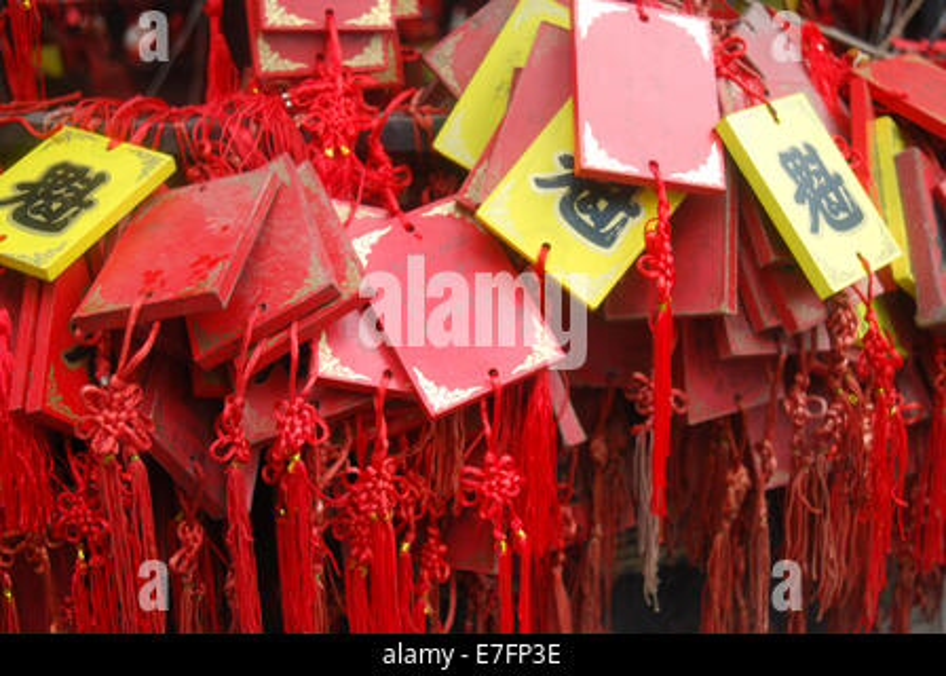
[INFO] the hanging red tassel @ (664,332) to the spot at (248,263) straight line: 23.4 cm
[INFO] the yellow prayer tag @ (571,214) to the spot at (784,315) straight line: 14.7 cm
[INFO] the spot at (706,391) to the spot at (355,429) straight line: 21.9 cm
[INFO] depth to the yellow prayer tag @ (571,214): 78.2 cm
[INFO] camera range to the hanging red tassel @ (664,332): 77.0 cm
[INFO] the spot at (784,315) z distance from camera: 82.0 cm
